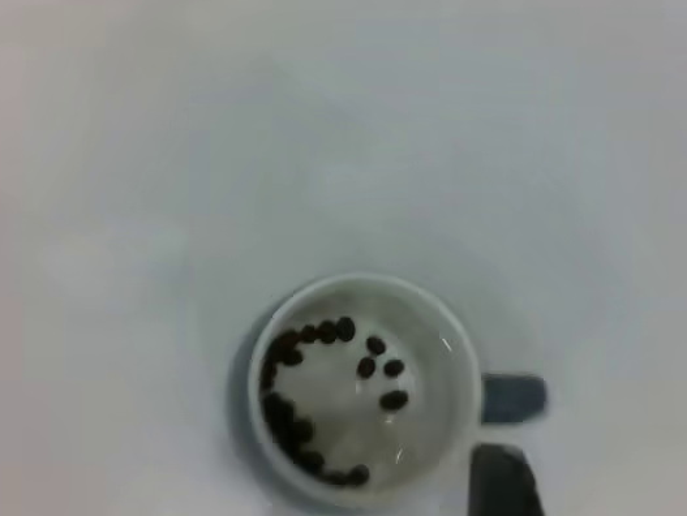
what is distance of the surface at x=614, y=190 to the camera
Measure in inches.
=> I'd estimate 14.9 inches.
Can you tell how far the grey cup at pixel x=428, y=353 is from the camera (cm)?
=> 35.0 centimeters, roughly.
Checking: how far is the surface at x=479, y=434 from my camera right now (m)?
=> The camera is 0.349 meters from the surface at x=479, y=434.
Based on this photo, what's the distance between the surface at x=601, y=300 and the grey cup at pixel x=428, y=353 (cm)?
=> Around 8.7 centimeters, point to point.
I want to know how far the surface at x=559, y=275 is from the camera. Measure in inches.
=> About 14.4 inches.
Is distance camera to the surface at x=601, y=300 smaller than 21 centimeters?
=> no
